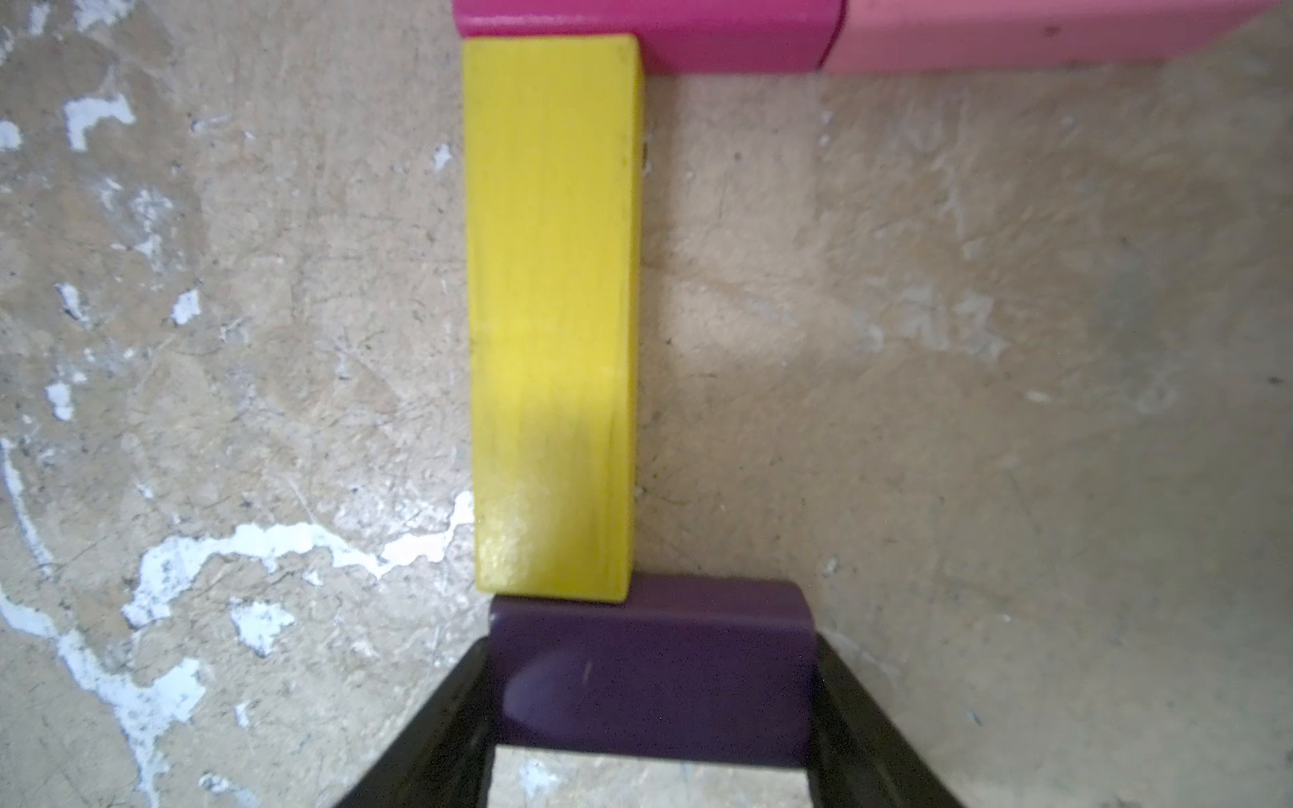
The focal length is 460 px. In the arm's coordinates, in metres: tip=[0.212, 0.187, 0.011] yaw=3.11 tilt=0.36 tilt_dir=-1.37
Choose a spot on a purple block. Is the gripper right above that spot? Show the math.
Purple block: at (675, 675)
Going straight down, the gripper lands at: (645, 661)
Offset right in the picture ≈ 0.006 m
Offset up in the picture ≈ 0.006 m (measured in the arm's xy plane; from this camera angle, the point appears below the landing spot)
Picture right, in the arm's axes = (cos(yaw), sin(yaw)) = (cos(3.11), sin(3.11)) = (-1.000, 0.032)
Picture up, in the arm's axes = (-sin(yaw), cos(yaw)) = (-0.032, -1.000)
Move = offset right × picture right + offset up × picture up = 0.006 × (-1.000, 0.032) + 0.006 × (-0.032, -1.000) = (-0.006, -0.006) m
Target = tip + move = (0.212, 0.187) + (-0.006, -0.006) = (0.206, 0.181) m
Distance to move = √((-0.006)² + (-0.006)²) = 0.008 m
Lined up (within 0.02 m)? 0.008 < 0.02, so yes
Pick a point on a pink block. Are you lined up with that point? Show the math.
Pink block: at (693, 35)
Going straight down, the gripper lands at: (645, 661)
Offset right in the picture ≈ 0.008 m
Offset up in the picture ≈ 0.107 m
Picture right, in the arm's axes = (cos(yaw), sin(yaw)) = (cos(3.11), sin(3.11)) = (-1.000, 0.032)
Picture up, in the arm's axes = (-sin(yaw), cos(yaw)) = (-0.032, -1.000)
Move = offset right × picture right + offset up × picture up = 0.008 × (-1.000, 0.032) + 0.107 × (-0.032, -1.000) = (-0.011, -0.107) m
Target = tip + move = (0.212, 0.187) + (-0.011, -0.107) = (0.201, 0.080) m
Distance to move = √((-0.011)² + (-0.107)²) = 0.108 m
Lined up (within 0.02 m)? 0.108 ≥ 0.02, so no
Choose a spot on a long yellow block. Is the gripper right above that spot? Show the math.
Long yellow block: at (549, 91)
Going straight down, the gripper lands at: (645, 661)
Offset right in the picture ≈ -0.015 m
Offset up in the picture ≈ 0.100 m
Picture right, in the arm's axes = (cos(yaw), sin(yaw)) = (cos(3.11), sin(3.11)) = (-1.000, 0.032)
Picture up, in the arm's axes = (-sin(yaw), cos(yaw)) = (-0.032, -1.000)
Move = offset right × picture right + offset up × picture up = -0.015 × (-1.000, 0.032) + 0.100 × (-0.032, -1.000) = (0.012, -0.100) m
Target = tip + move = (0.212, 0.187) + (0.012, -0.100) = (0.224, 0.087) m
Distance to move = √(0.012² + (-0.100)²) = 0.101 m
Lined up (within 0.02 m)? 0.101 ≥ 0.02, so no
